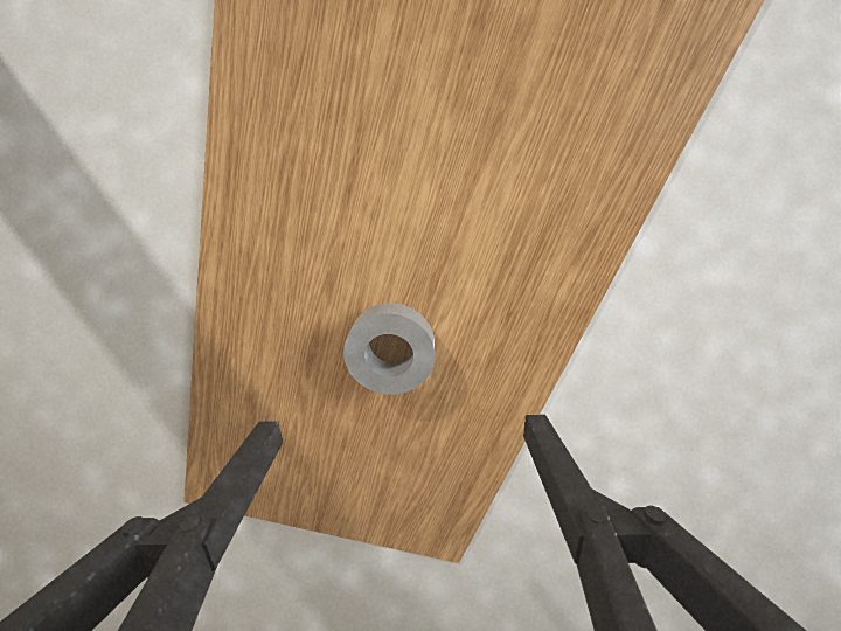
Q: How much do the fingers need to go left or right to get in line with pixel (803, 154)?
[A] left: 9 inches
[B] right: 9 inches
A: B
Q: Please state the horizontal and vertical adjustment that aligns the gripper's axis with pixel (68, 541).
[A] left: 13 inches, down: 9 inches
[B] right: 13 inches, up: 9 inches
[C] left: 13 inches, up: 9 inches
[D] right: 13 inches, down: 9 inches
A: A
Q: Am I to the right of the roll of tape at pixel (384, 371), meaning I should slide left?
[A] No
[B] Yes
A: B
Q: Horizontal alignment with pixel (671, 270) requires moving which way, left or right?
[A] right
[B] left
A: A
